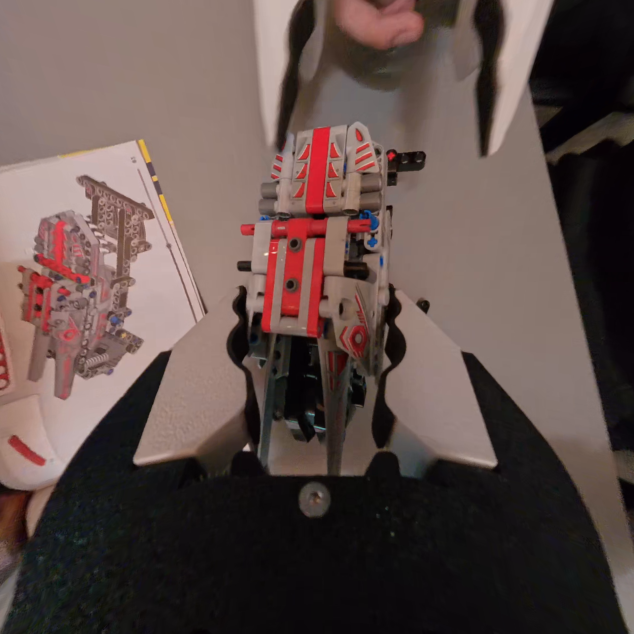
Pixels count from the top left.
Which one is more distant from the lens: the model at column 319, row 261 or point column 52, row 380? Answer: point column 52, row 380
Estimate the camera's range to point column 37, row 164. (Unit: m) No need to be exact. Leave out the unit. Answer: 0.16
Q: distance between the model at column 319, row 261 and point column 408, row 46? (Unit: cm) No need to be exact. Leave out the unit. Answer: 23
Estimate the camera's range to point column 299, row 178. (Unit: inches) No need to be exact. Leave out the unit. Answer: 5
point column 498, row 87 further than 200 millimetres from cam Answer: no
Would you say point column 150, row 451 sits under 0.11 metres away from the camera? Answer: yes
